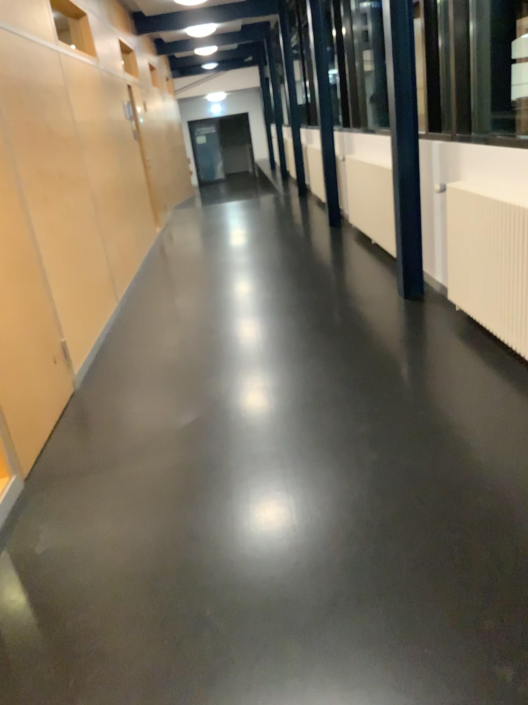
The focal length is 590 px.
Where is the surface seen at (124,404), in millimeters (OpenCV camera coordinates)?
(-781, 337, 3309)

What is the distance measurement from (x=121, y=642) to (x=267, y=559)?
0.52 metres

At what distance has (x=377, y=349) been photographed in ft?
11.6

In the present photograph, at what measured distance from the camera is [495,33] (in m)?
3.82

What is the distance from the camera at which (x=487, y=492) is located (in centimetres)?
216

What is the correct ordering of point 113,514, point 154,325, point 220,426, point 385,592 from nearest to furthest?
point 385,592, point 113,514, point 220,426, point 154,325

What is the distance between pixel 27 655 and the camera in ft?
5.73

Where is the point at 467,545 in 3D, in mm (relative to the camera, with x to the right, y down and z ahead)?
(670, 655, 1928)

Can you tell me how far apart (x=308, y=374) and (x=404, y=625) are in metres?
1.80

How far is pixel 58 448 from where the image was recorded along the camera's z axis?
2918 mm

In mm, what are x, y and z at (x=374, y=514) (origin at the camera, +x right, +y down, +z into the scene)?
(402, 615, 2131)

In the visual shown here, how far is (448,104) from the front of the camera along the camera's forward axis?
3.68 m

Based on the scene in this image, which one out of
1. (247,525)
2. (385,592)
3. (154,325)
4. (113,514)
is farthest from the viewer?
(154,325)

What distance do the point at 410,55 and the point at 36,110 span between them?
7.91 ft

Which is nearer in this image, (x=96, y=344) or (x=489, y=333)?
(x=489, y=333)

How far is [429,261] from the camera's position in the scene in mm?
4383

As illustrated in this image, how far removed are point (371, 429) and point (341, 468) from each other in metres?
0.33

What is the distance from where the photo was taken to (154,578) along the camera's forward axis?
198 centimetres

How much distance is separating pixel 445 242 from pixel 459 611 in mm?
2320

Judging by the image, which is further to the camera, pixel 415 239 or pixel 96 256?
pixel 96 256

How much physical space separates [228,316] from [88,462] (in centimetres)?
197

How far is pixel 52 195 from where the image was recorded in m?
3.80

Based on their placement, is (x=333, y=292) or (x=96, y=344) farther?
(x=333, y=292)
